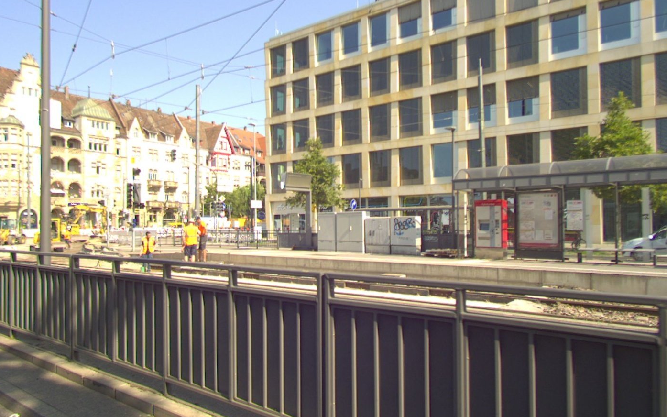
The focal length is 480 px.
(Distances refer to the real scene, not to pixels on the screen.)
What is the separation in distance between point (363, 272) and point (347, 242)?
543 centimetres

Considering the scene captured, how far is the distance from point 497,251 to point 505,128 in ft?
66.8

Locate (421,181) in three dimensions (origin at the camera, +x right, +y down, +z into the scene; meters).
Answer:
(6.78, -2.07, 38.18)

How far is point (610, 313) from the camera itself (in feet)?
28.8

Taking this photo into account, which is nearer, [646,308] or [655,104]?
[646,308]

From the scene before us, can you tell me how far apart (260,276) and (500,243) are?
26.1 ft

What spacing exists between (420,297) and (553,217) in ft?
24.2

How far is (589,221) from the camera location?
50.7 feet

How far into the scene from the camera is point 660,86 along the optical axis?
30275 millimetres

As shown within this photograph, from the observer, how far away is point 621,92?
82.6ft

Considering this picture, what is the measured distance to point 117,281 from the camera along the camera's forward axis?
9192 millimetres

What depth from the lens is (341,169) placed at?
42.3 metres

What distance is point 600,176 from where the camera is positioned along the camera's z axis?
1370 centimetres

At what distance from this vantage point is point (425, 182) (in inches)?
1485

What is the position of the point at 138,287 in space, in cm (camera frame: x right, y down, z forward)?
(-355, 139, 835)

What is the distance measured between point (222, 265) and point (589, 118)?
83.1 ft

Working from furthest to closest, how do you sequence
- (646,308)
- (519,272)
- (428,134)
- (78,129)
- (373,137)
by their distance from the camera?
(78,129), (373,137), (428,134), (519,272), (646,308)

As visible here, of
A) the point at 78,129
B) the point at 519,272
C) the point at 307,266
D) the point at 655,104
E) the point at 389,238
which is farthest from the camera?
the point at 78,129

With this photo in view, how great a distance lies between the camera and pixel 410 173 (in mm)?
38814

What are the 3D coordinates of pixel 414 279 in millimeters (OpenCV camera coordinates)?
(2123, 1814, 12939)

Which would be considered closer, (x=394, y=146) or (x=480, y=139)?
(x=480, y=139)

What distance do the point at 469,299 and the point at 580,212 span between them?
7.17 metres

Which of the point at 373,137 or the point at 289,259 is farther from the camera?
the point at 373,137
